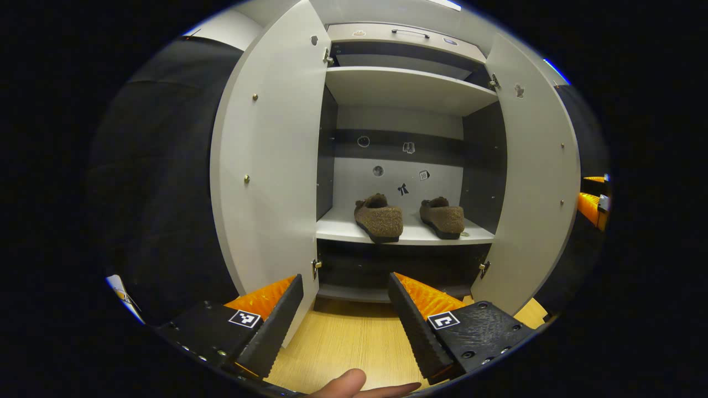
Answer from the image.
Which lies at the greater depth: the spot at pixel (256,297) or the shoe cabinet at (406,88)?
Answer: the shoe cabinet at (406,88)
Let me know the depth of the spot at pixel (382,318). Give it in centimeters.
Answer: around 49.7 centimeters
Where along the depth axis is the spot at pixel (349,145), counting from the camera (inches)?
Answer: around 21.4 inches
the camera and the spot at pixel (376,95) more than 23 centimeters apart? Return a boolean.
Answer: true
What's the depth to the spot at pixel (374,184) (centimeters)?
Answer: around 57.3 centimeters
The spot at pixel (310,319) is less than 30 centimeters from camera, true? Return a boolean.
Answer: false
